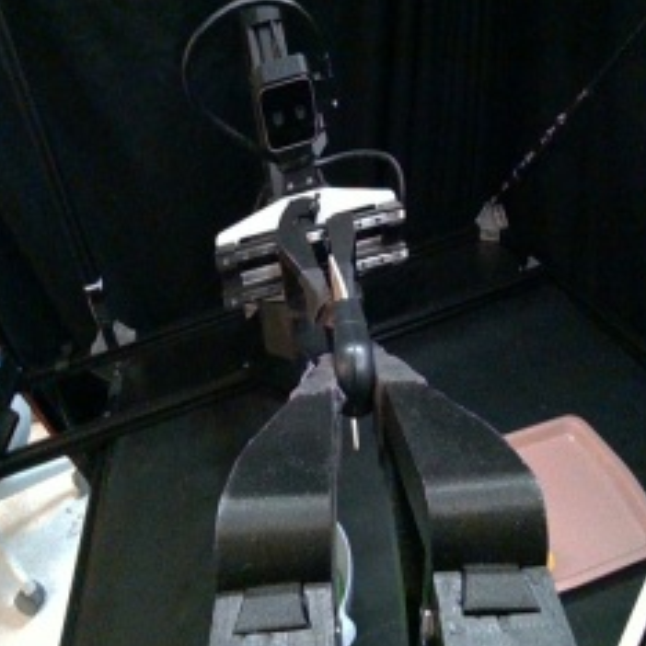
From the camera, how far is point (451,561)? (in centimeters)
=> 7.1 centimeters
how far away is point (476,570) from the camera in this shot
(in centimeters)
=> 7.1 centimeters
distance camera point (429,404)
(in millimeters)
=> 100 millimeters
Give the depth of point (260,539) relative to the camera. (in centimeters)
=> 7.1 centimeters
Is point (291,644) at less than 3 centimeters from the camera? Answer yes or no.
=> No
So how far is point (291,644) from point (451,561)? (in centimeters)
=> 2.8 centimeters
